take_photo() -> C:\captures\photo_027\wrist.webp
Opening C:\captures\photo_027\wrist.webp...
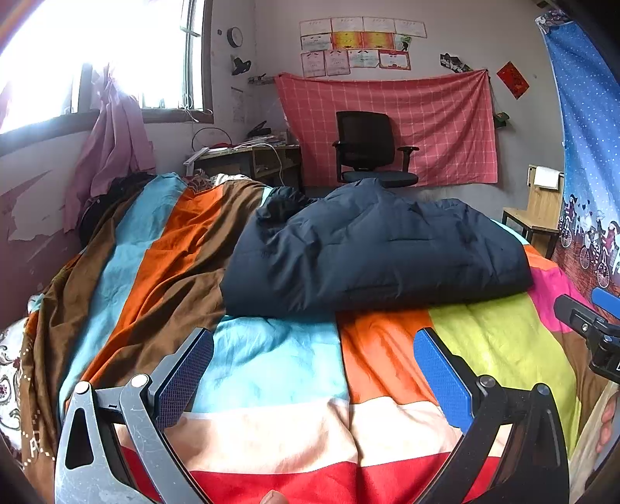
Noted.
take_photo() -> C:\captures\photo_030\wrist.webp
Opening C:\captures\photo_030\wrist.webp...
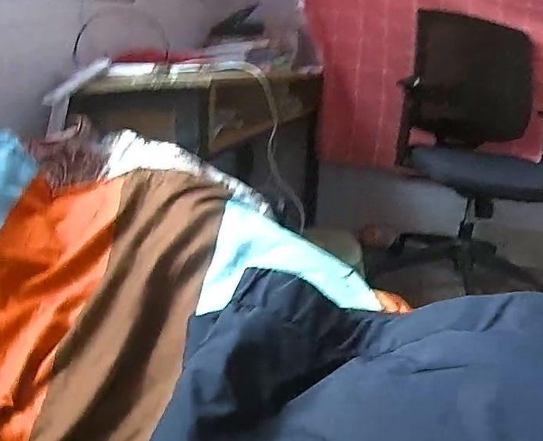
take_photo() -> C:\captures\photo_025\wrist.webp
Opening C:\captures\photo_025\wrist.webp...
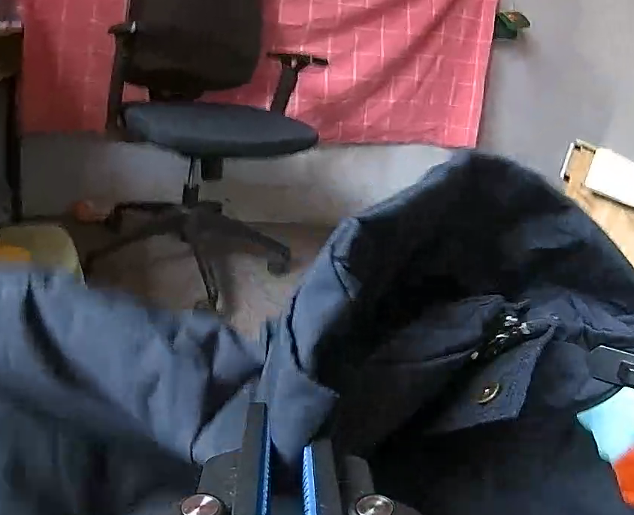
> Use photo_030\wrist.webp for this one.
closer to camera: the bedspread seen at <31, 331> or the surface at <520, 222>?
The bedspread seen at <31, 331>.
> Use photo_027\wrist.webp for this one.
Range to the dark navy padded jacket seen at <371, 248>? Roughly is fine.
12 in.
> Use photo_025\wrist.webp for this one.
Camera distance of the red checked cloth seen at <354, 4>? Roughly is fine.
58 in.
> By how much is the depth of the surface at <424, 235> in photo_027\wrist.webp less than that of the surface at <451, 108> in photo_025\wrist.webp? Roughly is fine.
60 in.
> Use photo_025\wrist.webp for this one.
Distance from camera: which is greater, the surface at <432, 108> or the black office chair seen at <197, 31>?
The surface at <432, 108>.
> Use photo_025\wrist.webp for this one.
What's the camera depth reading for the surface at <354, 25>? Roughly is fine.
59 in.
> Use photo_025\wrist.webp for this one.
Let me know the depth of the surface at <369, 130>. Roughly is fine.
69 in.
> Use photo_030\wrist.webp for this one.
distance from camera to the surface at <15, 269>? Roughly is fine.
20 in.
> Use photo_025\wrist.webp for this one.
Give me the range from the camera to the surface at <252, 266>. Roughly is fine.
58 in.
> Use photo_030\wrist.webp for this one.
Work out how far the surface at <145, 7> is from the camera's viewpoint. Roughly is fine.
47 in.
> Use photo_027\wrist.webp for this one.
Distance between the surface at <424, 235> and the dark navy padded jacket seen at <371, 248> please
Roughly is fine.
3 in.
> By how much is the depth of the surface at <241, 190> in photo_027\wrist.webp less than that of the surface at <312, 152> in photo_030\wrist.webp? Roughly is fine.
46 in.
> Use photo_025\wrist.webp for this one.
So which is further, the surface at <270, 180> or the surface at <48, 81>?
The surface at <270, 180>.
